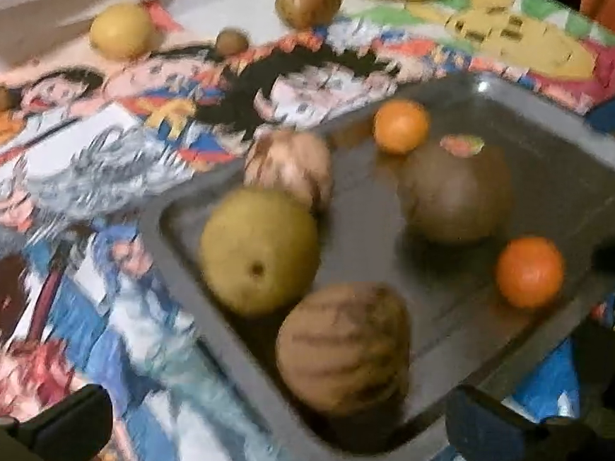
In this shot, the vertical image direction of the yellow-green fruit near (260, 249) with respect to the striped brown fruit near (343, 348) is up.
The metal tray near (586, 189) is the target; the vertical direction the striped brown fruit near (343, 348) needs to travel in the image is up.
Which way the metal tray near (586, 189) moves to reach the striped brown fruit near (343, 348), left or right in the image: left.
